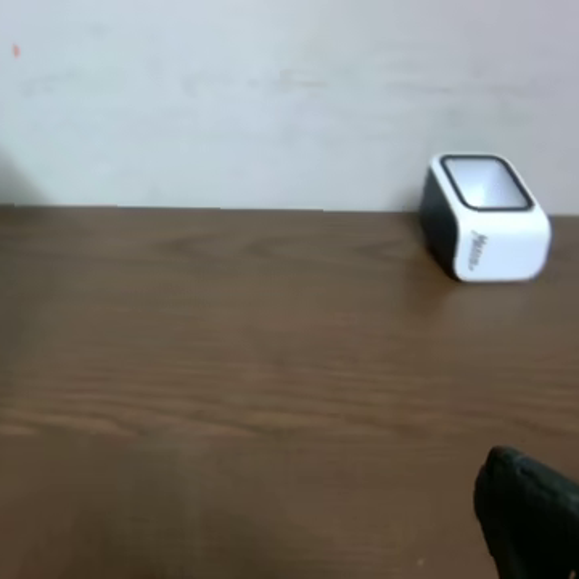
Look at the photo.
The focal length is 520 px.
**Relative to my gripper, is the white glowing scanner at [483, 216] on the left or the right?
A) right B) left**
A)

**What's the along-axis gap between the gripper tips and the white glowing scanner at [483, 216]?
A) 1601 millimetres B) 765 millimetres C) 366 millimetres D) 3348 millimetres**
C)

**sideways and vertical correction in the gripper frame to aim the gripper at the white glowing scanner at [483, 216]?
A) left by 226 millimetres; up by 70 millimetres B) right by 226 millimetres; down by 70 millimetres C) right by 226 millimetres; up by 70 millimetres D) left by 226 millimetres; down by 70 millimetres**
B)

